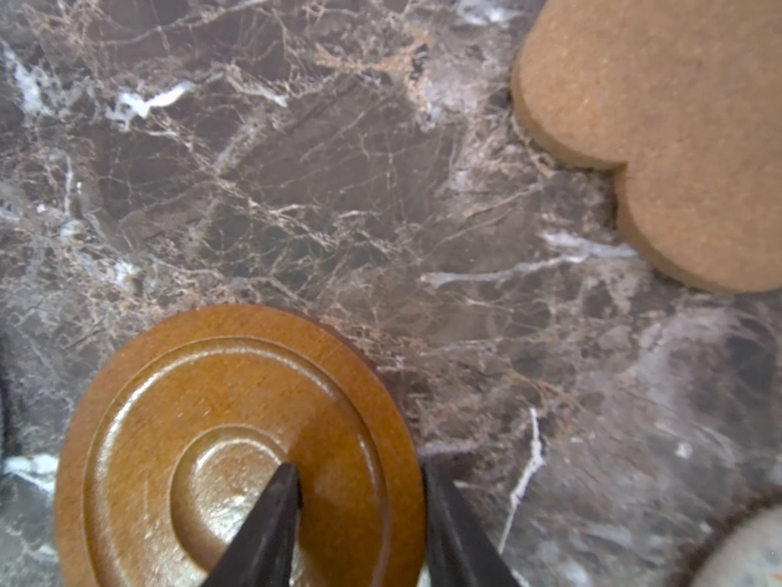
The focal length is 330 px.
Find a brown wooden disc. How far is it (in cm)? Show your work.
Position in the image: (235, 390)
Edges: (64, 446), (412, 446)
Span in pixels = 412 - 64 = 348 px
Physical span ≈ 10.3 cm
Distance = focal length · physical span / span in pixels = 330 · 10.3 / 348 = 9.8 cm
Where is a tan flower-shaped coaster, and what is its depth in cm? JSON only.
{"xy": [681, 94], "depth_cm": 9.1}
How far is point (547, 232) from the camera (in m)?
0.10
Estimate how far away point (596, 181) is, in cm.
9.8
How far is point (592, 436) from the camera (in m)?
0.09
